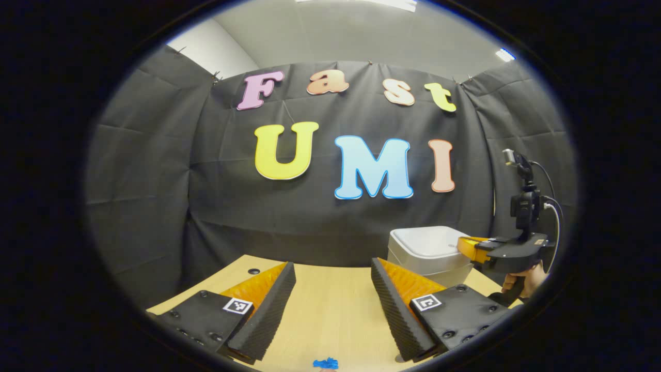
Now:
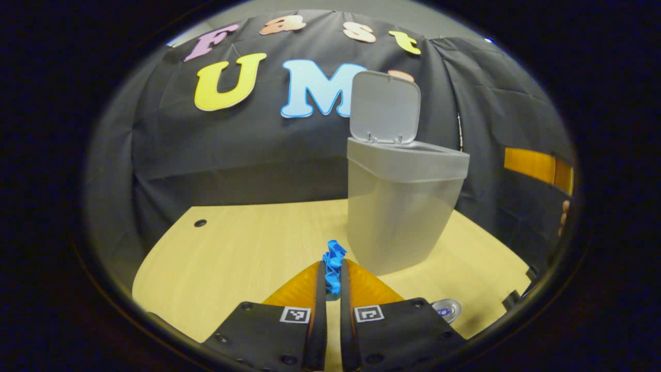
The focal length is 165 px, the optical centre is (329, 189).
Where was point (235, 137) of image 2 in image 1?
[293, 208]
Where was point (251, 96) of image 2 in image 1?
[308, 171]
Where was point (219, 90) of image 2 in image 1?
[278, 158]
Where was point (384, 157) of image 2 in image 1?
[410, 262]
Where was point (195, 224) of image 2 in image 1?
[249, 271]
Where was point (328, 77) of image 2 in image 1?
[375, 157]
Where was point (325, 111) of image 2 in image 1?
[372, 194]
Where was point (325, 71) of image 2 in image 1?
[372, 149]
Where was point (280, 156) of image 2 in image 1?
[332, 229]
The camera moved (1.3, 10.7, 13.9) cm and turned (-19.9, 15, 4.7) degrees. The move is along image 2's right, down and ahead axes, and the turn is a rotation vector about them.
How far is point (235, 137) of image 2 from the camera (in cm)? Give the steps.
In image 1: (293, 208)
Lens distortion: too large to triangulate
Depth ≈ 56.5 cm
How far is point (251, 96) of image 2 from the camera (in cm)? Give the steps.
In image 1: (308, 171)
Lens distortion: too large to triangulate
Depth ≈ 52.2 cm
